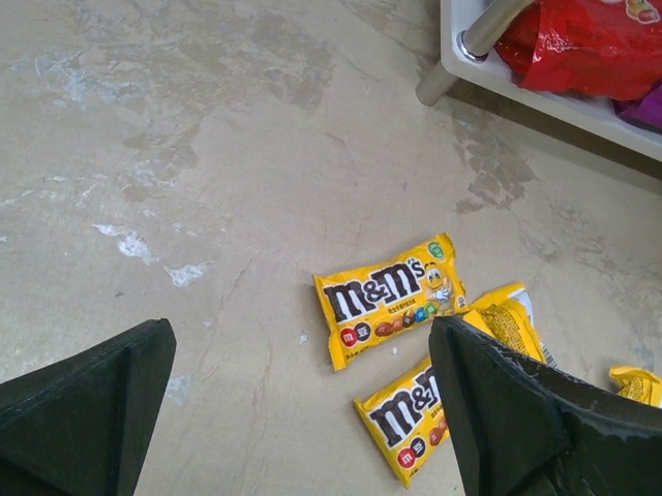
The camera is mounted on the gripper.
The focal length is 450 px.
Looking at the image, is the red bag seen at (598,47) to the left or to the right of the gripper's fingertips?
right
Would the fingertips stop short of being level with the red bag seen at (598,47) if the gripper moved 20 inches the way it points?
no
